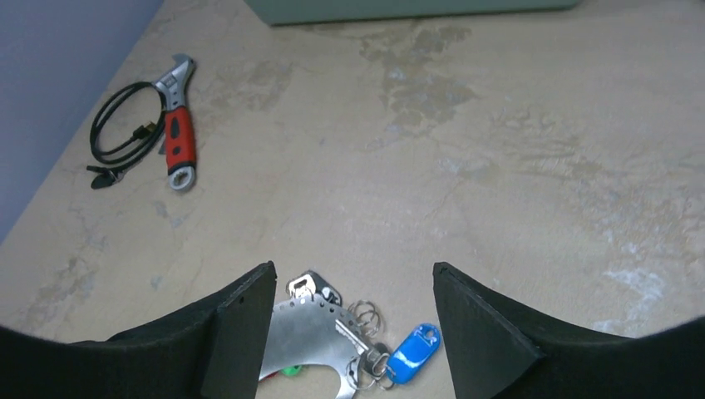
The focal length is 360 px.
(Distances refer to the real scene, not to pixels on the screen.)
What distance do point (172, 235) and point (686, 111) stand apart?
489mm

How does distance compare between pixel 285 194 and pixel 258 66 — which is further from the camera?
pixel 258 66

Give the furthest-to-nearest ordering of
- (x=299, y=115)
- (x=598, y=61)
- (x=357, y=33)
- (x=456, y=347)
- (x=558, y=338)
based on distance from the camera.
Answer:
(x=357, y=33) > (x=299, y=115) > (x=598, y=61) > (x=456, y=347) > (x=558, y=338)

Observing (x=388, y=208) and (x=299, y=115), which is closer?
(x=388, y=208)

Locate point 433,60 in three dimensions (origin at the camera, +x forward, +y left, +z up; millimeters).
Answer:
(380, -78, 152)

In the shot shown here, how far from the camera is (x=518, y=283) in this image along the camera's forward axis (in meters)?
0.261

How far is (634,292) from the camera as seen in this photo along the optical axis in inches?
9.19

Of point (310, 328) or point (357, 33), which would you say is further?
point (357, 33)

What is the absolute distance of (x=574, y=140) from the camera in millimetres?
290

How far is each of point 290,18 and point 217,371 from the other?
494mm

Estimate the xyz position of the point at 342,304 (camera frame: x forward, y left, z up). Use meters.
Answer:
(0.301, 0.014, -0.084)

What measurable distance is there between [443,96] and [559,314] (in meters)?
0.220

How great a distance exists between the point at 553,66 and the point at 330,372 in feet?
1.077

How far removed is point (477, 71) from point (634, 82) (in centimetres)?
12.9

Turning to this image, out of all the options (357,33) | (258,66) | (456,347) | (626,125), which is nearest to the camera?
(456,347)

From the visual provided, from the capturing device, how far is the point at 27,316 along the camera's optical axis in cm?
43.7

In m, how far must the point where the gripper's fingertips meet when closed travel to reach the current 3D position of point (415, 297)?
0.149

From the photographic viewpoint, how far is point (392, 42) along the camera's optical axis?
1.354 feet

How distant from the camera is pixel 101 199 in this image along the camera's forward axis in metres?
0.484

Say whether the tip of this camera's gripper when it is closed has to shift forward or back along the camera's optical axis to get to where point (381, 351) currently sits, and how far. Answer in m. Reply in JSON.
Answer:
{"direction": "forward", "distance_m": 0.126}

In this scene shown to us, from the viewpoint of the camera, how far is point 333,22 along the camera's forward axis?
1.531 feet

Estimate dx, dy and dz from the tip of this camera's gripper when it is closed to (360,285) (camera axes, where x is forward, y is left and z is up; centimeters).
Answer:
(15.4, -0.3, -4.2)

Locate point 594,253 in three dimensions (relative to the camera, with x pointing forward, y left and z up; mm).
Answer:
(251, -165, -35)

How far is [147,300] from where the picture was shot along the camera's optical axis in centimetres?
37.9

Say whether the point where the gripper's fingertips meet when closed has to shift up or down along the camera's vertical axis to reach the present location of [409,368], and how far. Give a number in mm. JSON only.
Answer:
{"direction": "down", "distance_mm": 89}

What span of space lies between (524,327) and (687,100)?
0.307 metres

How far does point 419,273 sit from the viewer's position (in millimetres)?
289
